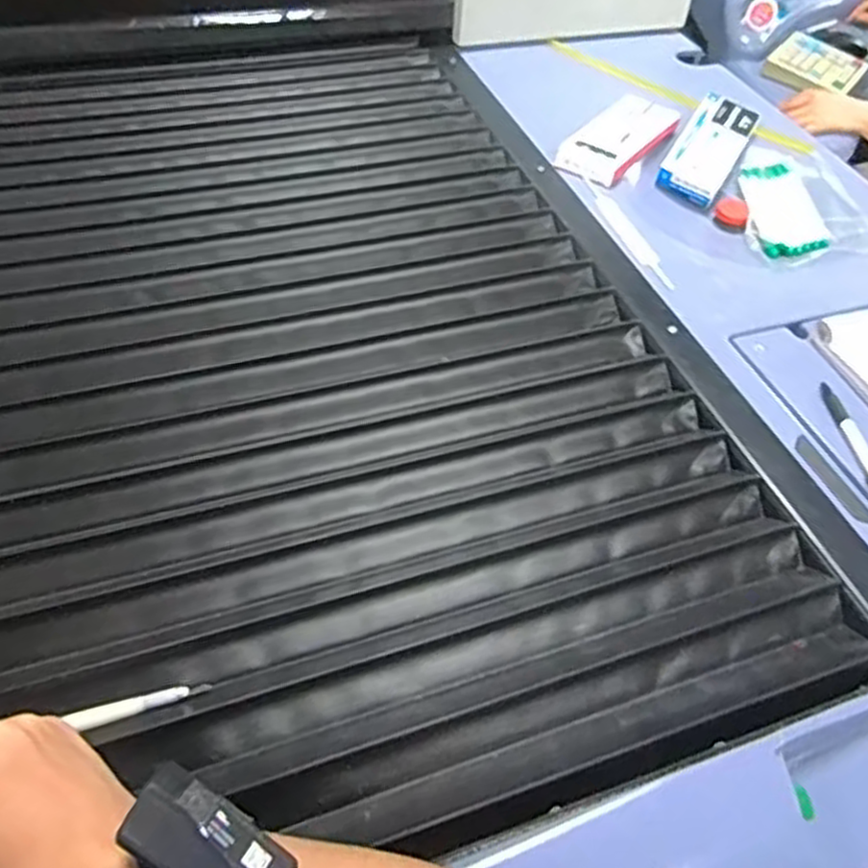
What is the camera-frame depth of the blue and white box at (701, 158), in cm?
86.8
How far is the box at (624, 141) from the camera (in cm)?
85.9
